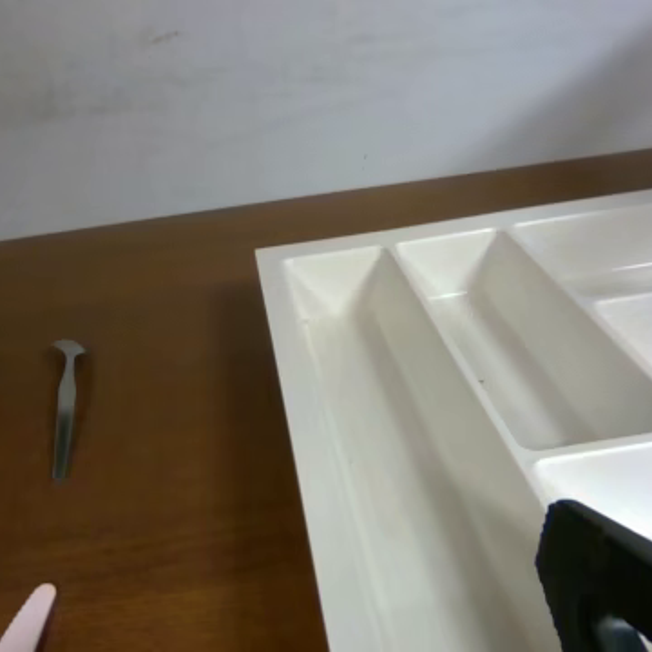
Operator: In the camera view, is neither 'the gripper is right of the metal utensil located at (x=66, y=413)' nor 'the metal utensil located at (x=66, y=413) is left of the gripper' false?
Robot: Yes
Operator: To keep a napkin apart from the tray located at (x=580, y=350), which side of the photo, left or right, should it be placed on?
Robot: Left
